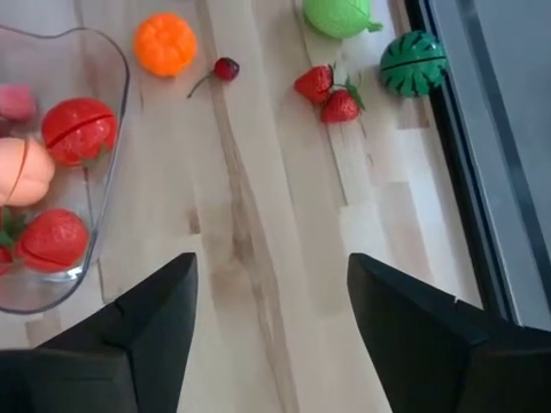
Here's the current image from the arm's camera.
Looking through the camera, the spot at x=378, y=389 is about 0.351 metres away.
The range from the camera to the cherry at x=224, y=69 is 0.336 metres.
The Euclidean distance from the cherry at x=224, y=69 to the dark green melon at x=413, y=63 measures 0.177 metres.
The depth at the dark green melon at x=413, y=63 is 0.359 metres.
In this photo, of the spot at x=528, y=266 and the spot at x=260, y=140, the more distant one is the spot at x=528, y=266.
